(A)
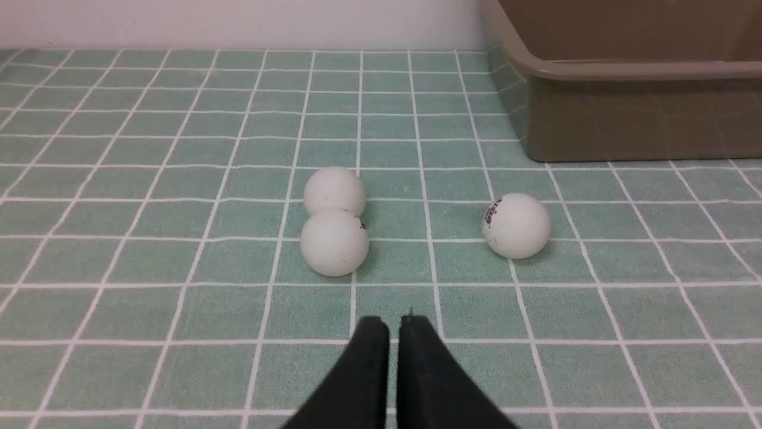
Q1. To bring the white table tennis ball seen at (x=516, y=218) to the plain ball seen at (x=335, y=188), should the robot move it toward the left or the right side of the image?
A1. left

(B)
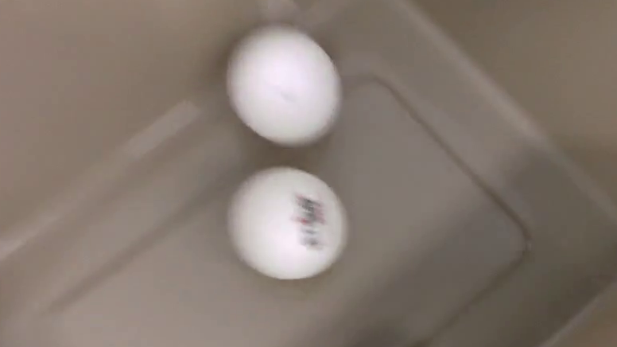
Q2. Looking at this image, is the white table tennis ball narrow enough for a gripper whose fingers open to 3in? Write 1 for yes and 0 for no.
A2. 1

